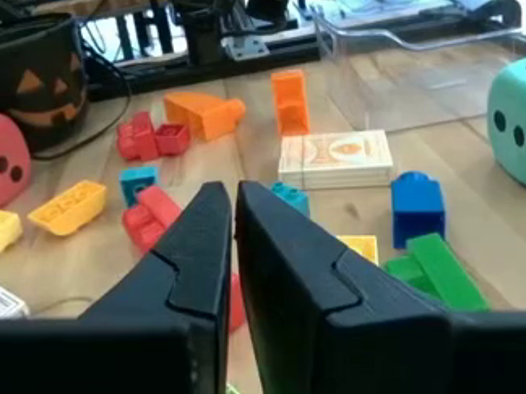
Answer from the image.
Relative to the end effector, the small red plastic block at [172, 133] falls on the left.
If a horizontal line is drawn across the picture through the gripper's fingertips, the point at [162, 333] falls below it.
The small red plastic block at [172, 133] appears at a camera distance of 55 cm.
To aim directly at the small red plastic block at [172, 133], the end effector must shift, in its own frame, down.
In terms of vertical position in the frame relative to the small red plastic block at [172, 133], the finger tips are further down.
